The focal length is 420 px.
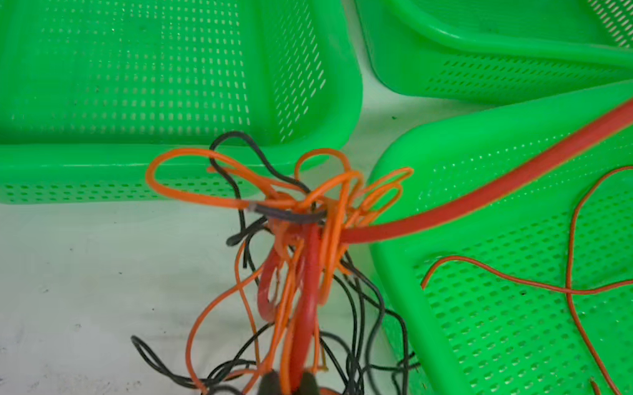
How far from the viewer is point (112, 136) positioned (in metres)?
0.283

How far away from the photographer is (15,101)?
27.4 cm

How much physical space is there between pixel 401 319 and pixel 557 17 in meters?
0.481

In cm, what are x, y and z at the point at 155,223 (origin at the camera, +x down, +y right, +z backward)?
(1.5, -10.7, -27.0)

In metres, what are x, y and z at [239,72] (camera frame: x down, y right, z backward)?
(-0.100, -0.066, -0.343)

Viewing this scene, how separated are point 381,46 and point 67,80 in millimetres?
251

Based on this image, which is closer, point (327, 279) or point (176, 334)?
point (327, 279)

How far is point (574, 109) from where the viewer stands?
11.11 inches

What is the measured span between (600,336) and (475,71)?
20.0cm

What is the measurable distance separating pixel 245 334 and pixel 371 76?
0.244m

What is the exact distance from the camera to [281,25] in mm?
320

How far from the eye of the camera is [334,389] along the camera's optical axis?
0.256 metres

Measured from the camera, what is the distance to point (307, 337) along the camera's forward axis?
95 millimetres

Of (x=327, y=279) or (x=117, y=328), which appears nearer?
(x=327, y=279)

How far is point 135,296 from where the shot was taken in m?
0.248

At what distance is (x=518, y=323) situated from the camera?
30.7 centimetres
